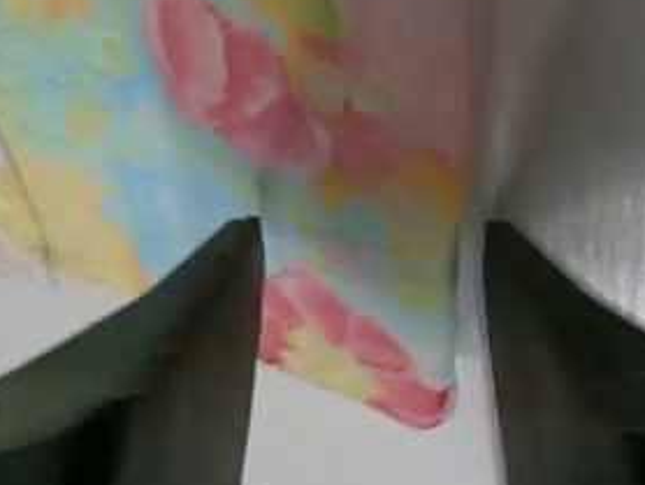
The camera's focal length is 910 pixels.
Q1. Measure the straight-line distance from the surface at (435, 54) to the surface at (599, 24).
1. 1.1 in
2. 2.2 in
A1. 1.

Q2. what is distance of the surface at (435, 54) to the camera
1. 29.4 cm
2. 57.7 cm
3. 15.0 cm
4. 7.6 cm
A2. 3.

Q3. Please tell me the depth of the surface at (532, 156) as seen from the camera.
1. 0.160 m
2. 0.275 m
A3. 1.

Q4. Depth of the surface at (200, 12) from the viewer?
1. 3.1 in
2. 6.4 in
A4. 2.

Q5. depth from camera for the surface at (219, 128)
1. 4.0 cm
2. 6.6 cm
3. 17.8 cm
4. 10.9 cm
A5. 3.

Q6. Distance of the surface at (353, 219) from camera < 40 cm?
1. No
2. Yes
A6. 2.

